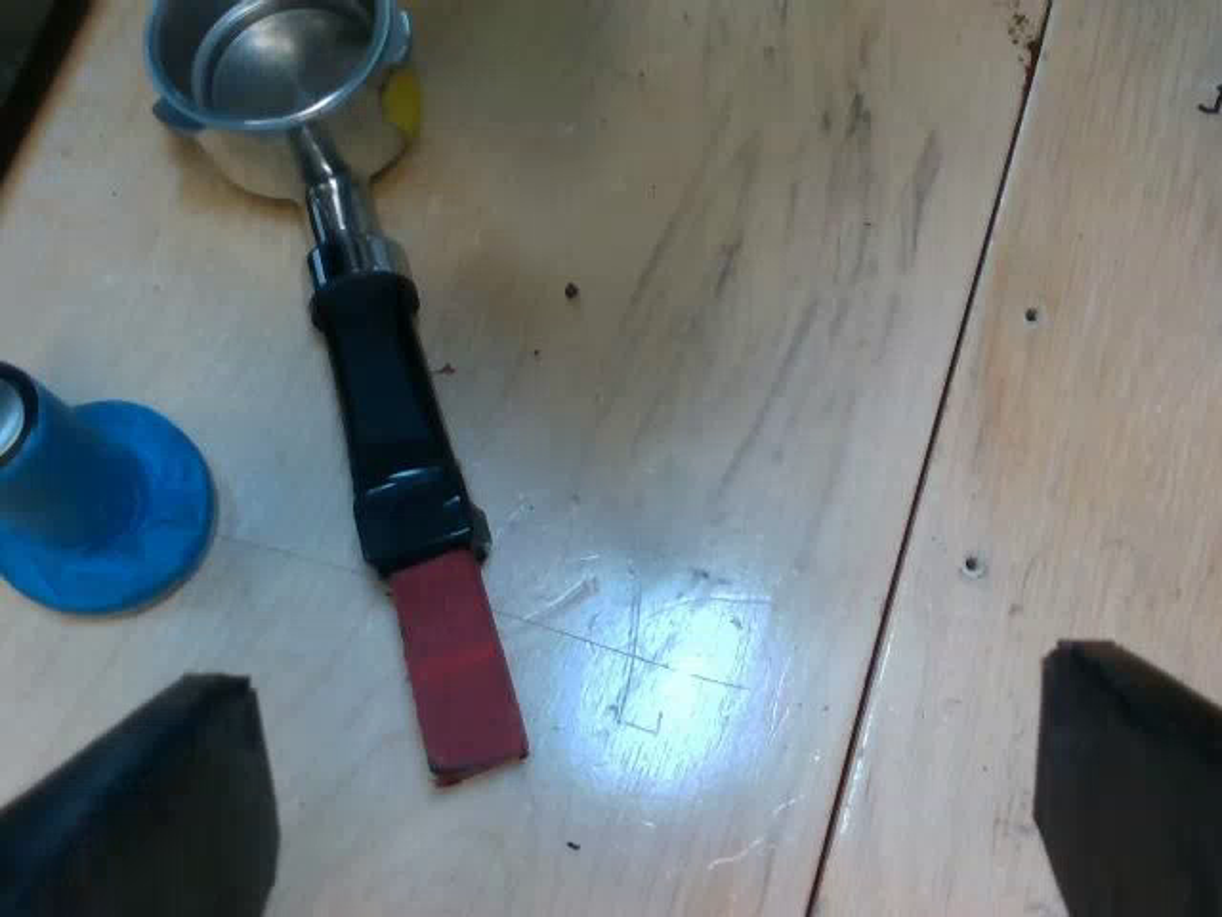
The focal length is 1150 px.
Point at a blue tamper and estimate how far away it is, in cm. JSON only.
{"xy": [107, 514], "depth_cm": 24.9}
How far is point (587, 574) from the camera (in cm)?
28.1
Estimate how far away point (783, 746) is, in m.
0.273
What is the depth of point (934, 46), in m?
0.327
